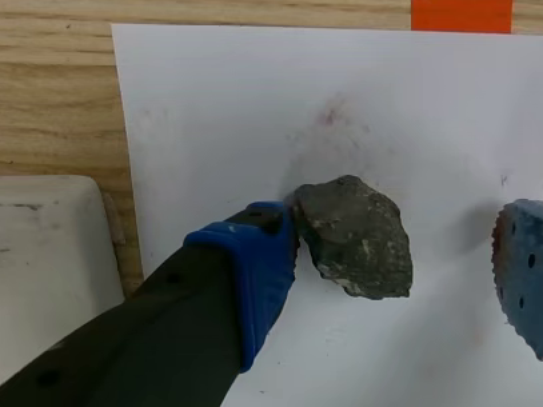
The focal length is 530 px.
Input: Measure the straight-line distance from the dark rough mineral at pixel 348,223 to the white slab at pixel 19,270.
Output: 6.8 centimeters
Input: Before I do anything, I need to know how wide the dark rough mineral at pixel 348,223 is.
Output: 2.2 centimeters
